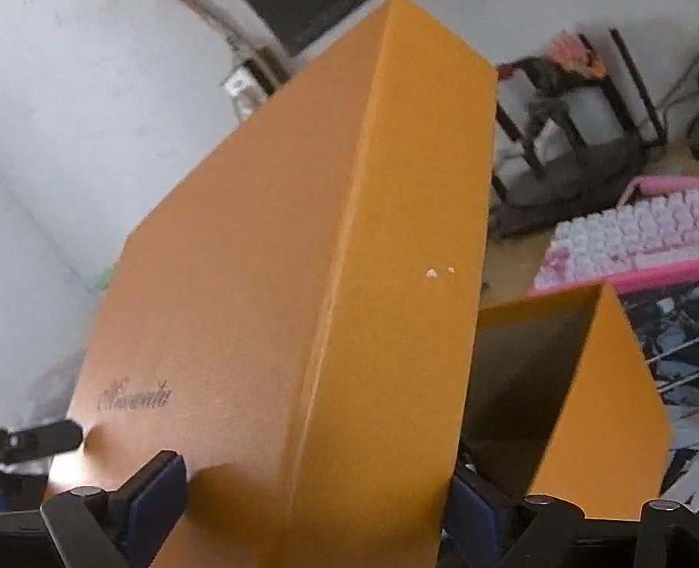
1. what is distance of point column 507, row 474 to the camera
350 mm.
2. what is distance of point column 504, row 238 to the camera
680 mm.
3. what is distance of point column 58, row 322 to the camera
2278 mm.
